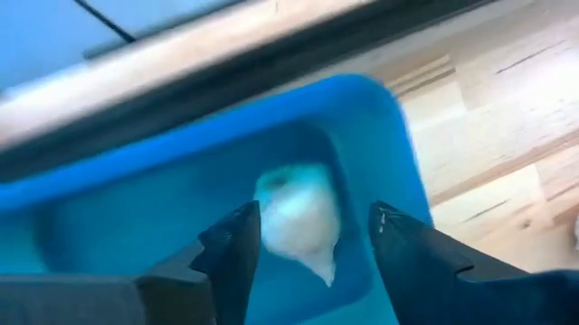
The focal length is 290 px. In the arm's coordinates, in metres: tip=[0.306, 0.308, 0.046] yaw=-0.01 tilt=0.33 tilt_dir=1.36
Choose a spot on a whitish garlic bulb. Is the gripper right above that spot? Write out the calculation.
Whitish garlic bulb: pixel (298, 227)
Where the gripper would land: (308, 202)
Offset right in the picture ≈ -0.005 m
Offset up in the picture ≈ -0.012 m
Picture right, in the arm's axes = (cos(yaw), sin(yaw)) = (cos(-0.01), sin(-0.01)) = (1.000, -0.010)
Picture up, in the arm's axes = (-sin(yaw), cos(yaw)) = (0.010, 1.000)
Move = offset right · picture right + offset up · picture up = -0.005 · (1.000, -0.010) + (-0.012) · (0.010, 1.000) = (-0.005, -0.012) m
Goal = tip + move = (0.306, 0.308) + (-0.005, -0.012) = (0.301, 0.296) m
Distance to move = √((-0.005)² + (-0.012)²) = 0.013 m
Lined up (within 0.02 m)? 0.013 < 0.02, so yes
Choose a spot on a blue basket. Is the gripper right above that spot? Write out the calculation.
Blue basket: pixel (101, 216)
Where the gripper would land: (308, 202)
Offset right in the picture ≈ -0.105 m
Offset up in the picture ≈ -0.008 m
Picture right, in the arm's axes = (cos(yaw), sin(yaw)) = (cos(-0.01), sin(-0.01)) = (1.000, -0.010)
Picture up, in the arm's axes = (-sin(yaw), cos(yaw)) = (0.010, 1.000)
Move = offset right · picture right + offset up · picture up = -0.105 · (1.000, -0.010) + (-0.008) · (0.010, 1.000) = (-0.105, -0.007) m
Goal = tip + move = (0.306, 0.308) + (-0.105, -0.007) = (0.201, 0.301) m
Distance to move = √((-0.105)² + (-0.007)²) = 0.105 m
Lined up (within 0.02 m)? 0.105 ≥ 0.02, so no
